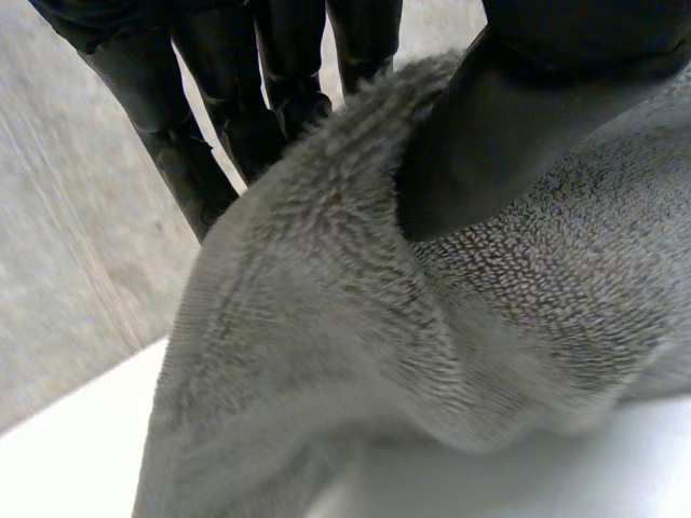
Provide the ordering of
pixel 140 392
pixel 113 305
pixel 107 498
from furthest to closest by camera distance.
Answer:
pixel 113 305 > pixel 140 392 > pixel 107 498

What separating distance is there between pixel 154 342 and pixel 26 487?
0.800ft

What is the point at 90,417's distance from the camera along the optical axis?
46.7 centimetres

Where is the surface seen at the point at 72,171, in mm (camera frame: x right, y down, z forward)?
(-346, -116, 531)

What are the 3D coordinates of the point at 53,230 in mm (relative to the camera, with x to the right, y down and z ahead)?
(-362, -40, 518)

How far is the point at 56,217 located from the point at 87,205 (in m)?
0.039

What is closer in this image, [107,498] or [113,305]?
[107,498]

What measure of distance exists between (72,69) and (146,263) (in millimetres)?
262

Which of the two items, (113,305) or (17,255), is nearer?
(17,255)

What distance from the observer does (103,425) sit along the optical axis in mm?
441

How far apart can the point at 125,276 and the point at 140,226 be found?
7.4 centimetres

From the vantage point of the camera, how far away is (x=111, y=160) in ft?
1.845

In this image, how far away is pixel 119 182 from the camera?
1.869 feet

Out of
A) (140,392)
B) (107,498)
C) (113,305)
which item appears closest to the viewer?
(107,498)

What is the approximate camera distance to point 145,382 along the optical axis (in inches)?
19.93

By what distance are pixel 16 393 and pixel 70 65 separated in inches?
15.98

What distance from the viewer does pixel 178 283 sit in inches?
25.02

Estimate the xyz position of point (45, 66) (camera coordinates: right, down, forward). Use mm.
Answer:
(-363, -237, 507)

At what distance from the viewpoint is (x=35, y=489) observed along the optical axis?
378 mm

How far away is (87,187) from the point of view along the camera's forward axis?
1.781 feet

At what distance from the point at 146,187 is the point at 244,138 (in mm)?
532

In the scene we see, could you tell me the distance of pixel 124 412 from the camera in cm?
45.4

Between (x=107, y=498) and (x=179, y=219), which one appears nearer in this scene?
(x=107, y=498)
